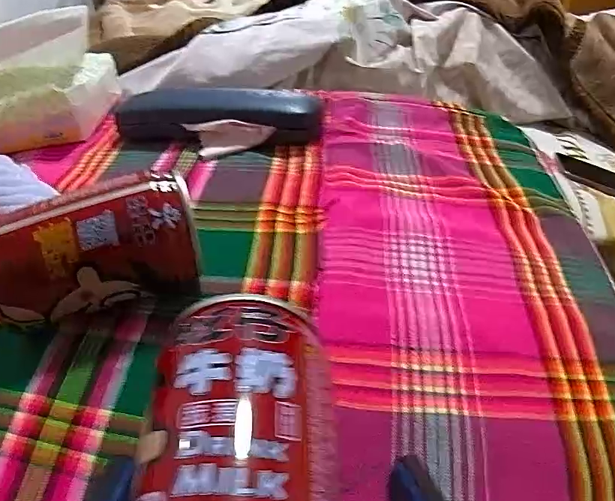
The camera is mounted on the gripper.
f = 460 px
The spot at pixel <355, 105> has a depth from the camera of 357 millimeters.
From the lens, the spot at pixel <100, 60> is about 346 millimeters away.
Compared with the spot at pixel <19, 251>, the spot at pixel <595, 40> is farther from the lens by 545 millimeters.
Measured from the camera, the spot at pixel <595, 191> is 536 millimeters away.
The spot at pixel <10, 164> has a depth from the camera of 236 millimeters.
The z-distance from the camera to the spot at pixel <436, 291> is 199 millimeters.
